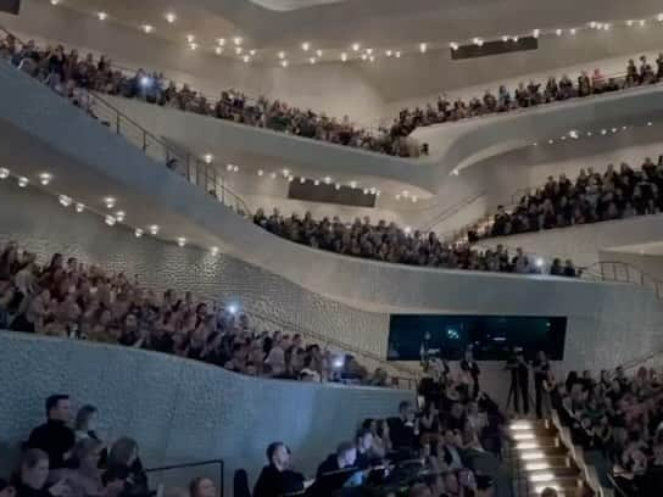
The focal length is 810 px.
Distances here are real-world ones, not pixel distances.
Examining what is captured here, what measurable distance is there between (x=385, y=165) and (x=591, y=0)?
6.51 m

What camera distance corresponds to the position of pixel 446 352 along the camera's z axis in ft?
56.1

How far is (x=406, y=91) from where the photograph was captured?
22656 mm

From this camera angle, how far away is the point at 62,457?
4.71 m

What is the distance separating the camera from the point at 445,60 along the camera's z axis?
21859 millimetres

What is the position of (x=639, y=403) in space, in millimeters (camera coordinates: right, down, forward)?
(4653, 2349, 12211)

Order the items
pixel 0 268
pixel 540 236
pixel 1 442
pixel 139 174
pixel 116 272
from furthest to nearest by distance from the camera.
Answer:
pixel 540 236 → pixel 116 272 → pixel 139 174 → pixel 0 268 → pixel 1 442

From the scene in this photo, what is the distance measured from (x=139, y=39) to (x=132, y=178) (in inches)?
291

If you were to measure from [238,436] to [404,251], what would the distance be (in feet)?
28.4

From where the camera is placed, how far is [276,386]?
9.04 m

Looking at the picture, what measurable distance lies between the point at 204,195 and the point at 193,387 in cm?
515

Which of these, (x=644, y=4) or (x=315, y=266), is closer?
(x=315, y=266)

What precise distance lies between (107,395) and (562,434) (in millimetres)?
8144

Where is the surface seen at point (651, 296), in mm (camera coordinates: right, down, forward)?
(6820, 1026, 17219)

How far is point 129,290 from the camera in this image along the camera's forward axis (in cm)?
983

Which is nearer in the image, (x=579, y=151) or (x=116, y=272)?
(x=116, y=272)

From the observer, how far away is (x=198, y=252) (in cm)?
1391

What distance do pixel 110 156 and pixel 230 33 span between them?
826cm

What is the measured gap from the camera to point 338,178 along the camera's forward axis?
18219 mm

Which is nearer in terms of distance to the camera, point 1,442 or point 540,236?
point 1,442

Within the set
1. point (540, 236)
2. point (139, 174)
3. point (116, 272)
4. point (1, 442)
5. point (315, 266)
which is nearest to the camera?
point (1, 442)

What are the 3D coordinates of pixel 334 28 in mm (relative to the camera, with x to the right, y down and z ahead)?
(70, -5099, 18719)

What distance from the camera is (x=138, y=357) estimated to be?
678 centimetres
